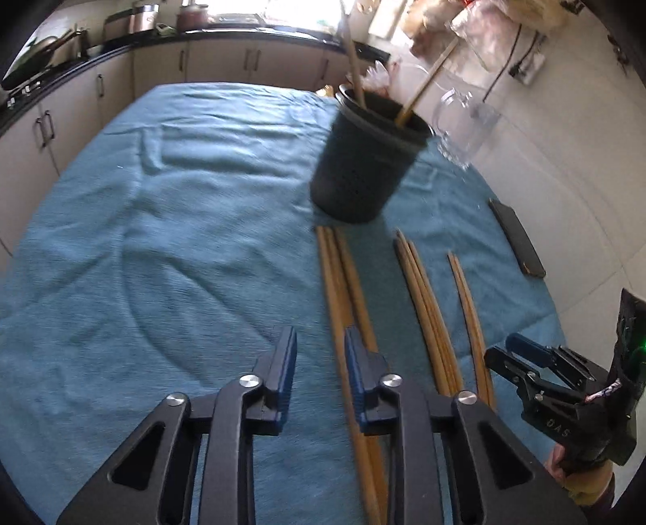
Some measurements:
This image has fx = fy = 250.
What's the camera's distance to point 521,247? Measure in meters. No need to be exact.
0.31
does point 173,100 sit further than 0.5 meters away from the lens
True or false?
False
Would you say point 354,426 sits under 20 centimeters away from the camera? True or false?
True
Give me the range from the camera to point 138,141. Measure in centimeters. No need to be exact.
21
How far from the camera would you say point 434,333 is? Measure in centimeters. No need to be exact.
17
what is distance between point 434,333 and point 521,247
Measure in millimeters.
287
